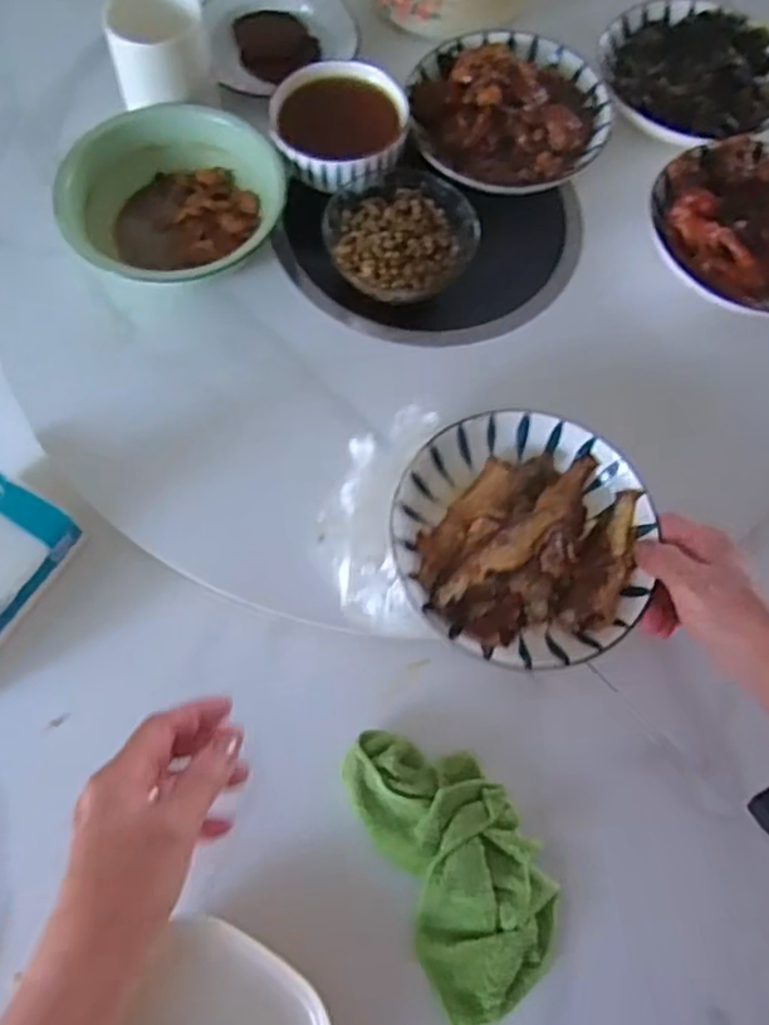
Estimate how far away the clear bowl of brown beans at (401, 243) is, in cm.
60.7
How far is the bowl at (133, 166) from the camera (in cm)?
61.5
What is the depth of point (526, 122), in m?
0.64
